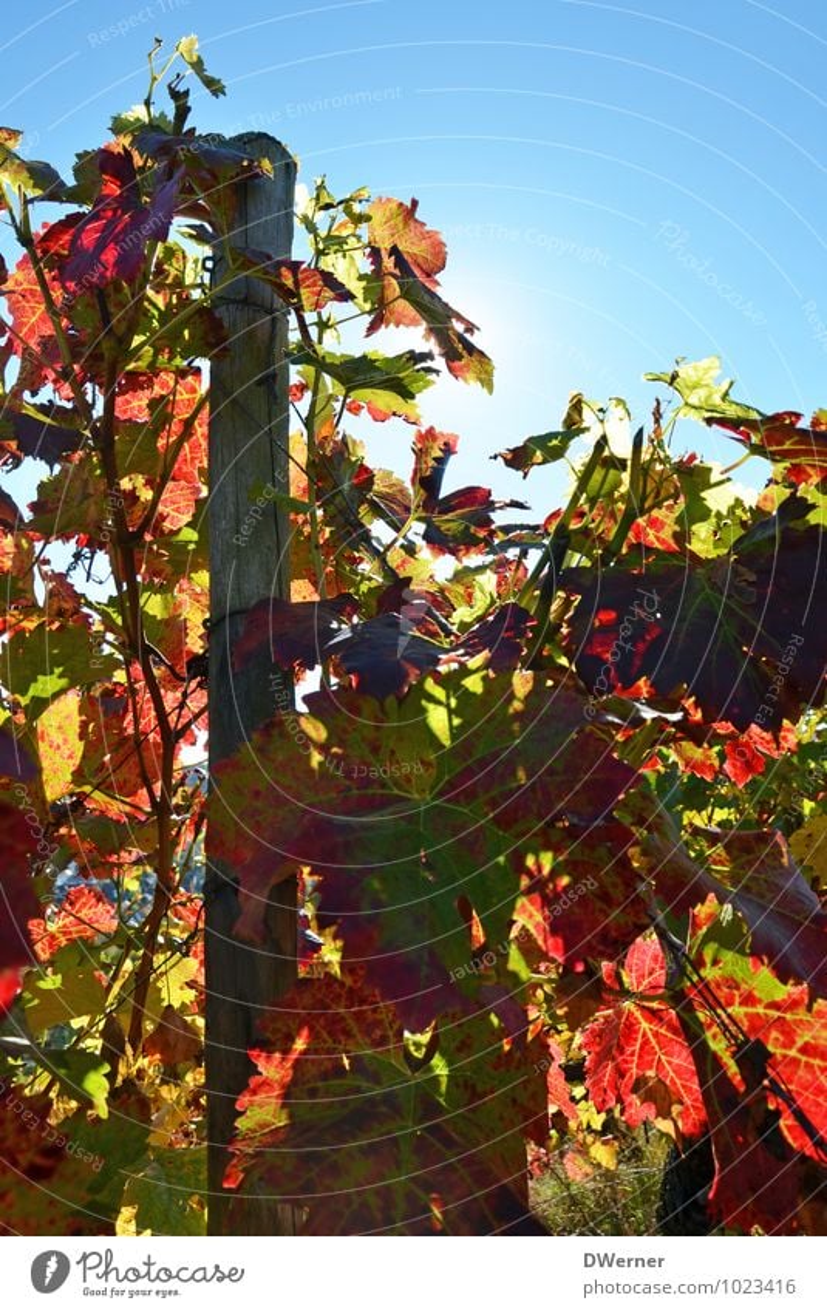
Seen from the camera, the green leaf near 377,377 lies at a depth of 148 cm.
